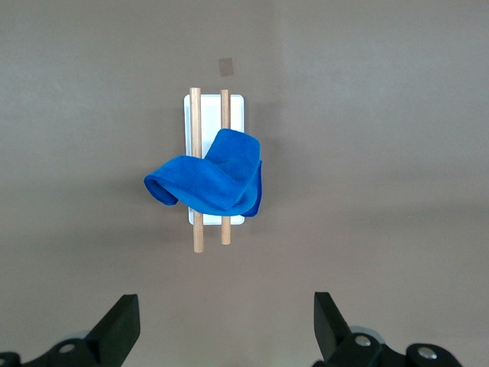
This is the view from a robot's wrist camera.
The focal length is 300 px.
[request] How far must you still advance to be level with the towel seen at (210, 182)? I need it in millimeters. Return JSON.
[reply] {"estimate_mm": 218}
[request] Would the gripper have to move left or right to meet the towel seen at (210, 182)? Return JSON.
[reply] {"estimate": "left"}
